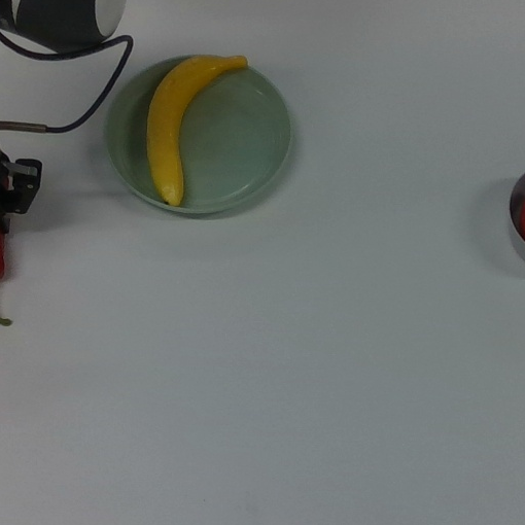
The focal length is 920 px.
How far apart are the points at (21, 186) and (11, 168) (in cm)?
2.0
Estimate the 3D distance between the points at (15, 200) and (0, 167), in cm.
5.0
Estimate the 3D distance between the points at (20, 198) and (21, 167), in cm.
3.5
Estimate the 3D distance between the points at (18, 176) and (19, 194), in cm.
1.9
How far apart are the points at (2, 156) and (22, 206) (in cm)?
6.3
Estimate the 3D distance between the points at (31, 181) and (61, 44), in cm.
17.7
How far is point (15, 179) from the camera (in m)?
0.843
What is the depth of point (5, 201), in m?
0.877
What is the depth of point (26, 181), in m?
0.835
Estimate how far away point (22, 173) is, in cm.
83.4
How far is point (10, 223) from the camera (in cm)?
91.1
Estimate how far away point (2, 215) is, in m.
0.892
